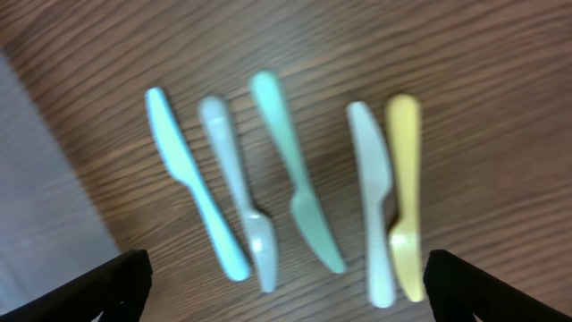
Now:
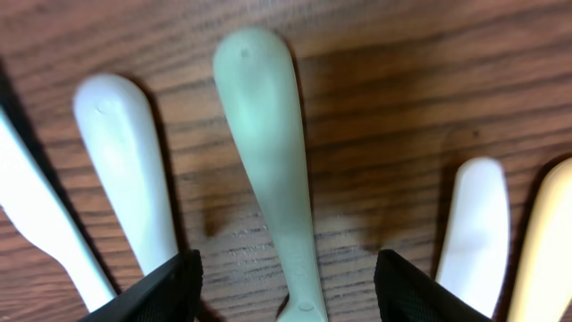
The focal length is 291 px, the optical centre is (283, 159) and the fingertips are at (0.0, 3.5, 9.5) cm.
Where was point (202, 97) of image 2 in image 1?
[247, 98]
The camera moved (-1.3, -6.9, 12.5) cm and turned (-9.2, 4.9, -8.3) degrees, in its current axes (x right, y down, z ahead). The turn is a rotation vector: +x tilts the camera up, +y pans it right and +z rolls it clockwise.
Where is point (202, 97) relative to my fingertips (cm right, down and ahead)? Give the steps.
Same point in image 1: (247, 98)
Lens distortion: small
Without the rotation = (247, 98) rotated by (9.2, -4.9, 8.3) degrees = (232, 39)
Shift in y = 39 − 97 = -58 px
Pixels from centre = 39 − 159 = -120 px
Depth = (focal length × move down − pixels from centre × move ahead) ÷ shift = (291 × (-6.9) − (-120) × 12.5) ÷ (-58) = (-2007.9 − (-1500)) ÷ (-58) = -507.9 ÷ (-58) = 8.8 cm
Right of the camera = (x − centre x) × depth ÷ focal length = (202 − 283) × 8.8 ÷ 291 = -2.4 cm
Down from the camera = (y − centre y) × depth ÷ focal length = (97 − 159) × 8.8 ÷ 291 = -1.9 cm
From the fingertips = (right, down, depth) − fingertips = (-2.4, -1.9, 8.8) − (0.0, 3.5, 9.5) = (-2.4, -5.4, -0.7) cm
Is that point where the fingertips would close? no
